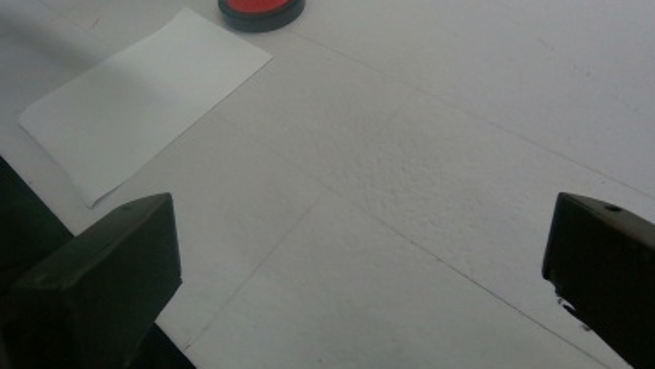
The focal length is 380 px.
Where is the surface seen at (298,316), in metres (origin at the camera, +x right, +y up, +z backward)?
(-0.014, -0.062, -0.174)

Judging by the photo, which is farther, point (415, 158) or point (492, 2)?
point (492, 2)

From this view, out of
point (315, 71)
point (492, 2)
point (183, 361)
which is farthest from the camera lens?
point (492, 2)

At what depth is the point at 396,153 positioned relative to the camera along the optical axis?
0.710ft

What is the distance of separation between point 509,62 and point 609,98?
0.061 metres

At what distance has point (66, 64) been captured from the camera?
285 millimetres

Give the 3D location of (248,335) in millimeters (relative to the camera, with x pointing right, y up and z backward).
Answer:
(-36, -70, -172)

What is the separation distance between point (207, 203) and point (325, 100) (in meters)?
0.099

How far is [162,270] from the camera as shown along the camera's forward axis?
0.076 m

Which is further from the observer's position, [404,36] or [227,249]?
[404,36]

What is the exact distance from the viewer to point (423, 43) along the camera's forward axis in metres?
0.262

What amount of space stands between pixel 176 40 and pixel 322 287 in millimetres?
226

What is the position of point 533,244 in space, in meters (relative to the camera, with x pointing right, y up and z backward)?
(0.100, -0.029, -0.181)

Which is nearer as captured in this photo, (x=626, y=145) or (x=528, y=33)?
(x=626, y=145)

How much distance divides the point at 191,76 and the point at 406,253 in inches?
7.60

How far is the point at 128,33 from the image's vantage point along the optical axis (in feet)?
0.981

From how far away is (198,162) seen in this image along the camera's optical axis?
0.740ft

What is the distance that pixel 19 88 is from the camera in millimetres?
276

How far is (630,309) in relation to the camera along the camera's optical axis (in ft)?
0.233

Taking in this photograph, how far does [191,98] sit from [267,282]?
0.142 m

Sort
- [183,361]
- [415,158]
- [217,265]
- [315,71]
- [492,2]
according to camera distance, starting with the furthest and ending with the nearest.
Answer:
1. [492,2]
2. [315,71]
3. [415,158]
4. [217,265]
5. [183,361]

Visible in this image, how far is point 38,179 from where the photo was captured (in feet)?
0.754

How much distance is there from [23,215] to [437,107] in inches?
10.13
